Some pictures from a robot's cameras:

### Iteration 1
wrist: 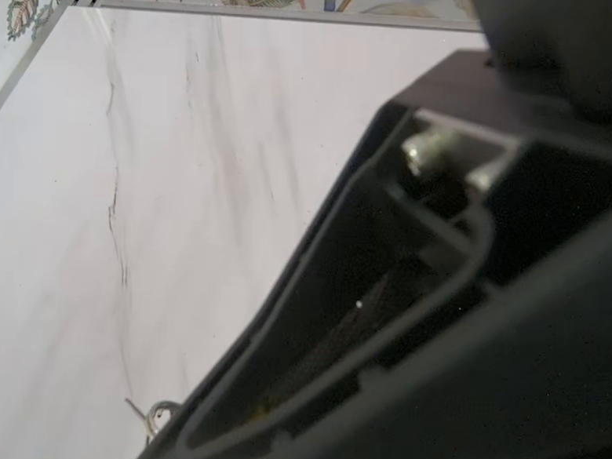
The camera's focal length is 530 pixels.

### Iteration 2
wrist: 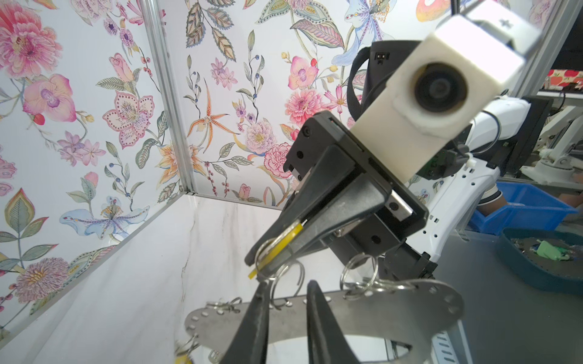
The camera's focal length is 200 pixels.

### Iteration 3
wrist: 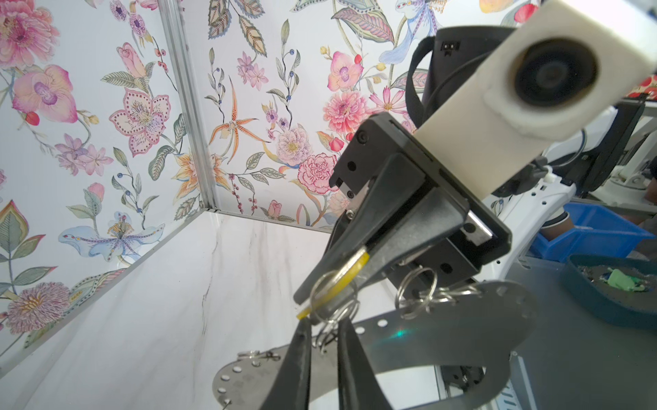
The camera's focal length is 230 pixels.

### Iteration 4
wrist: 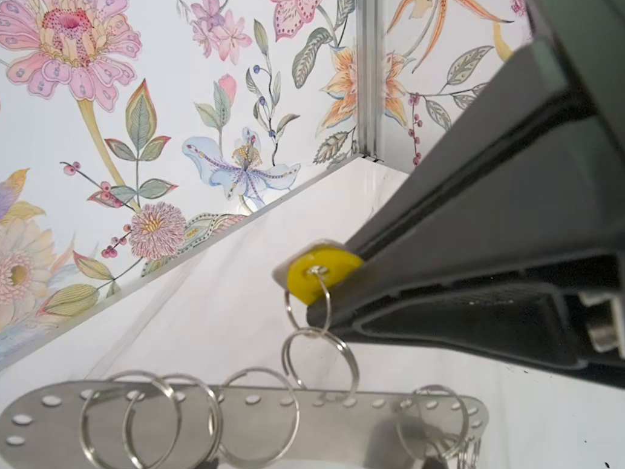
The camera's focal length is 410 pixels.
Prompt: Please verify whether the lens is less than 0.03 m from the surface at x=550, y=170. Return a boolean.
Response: false

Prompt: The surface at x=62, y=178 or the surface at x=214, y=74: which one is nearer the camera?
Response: the surface at x=62, y=178

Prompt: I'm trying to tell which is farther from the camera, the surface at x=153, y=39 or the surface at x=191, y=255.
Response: the surface at x=191, y=255

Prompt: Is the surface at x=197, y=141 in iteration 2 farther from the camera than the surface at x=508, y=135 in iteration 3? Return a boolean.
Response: true

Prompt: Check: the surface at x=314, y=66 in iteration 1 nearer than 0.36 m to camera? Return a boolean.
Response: false

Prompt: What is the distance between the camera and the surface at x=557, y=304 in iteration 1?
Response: 0.047 m

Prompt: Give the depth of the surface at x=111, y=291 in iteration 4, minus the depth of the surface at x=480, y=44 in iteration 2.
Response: 0.529 m

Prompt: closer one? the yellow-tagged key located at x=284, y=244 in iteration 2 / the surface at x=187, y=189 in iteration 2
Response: the yellow-tagged key located at x=284, y=244 in iteration 2

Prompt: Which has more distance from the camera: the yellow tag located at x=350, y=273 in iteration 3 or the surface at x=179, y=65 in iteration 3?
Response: the surface at x=179, y=65 in iteration 3

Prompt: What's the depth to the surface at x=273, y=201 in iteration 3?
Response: 0.825 m

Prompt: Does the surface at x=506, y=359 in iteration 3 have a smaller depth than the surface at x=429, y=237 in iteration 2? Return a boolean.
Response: true

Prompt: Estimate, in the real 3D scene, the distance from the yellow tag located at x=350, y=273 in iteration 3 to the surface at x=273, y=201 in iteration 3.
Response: 0.765 m

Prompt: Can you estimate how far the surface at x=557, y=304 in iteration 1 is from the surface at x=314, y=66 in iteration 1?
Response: 0.599 m

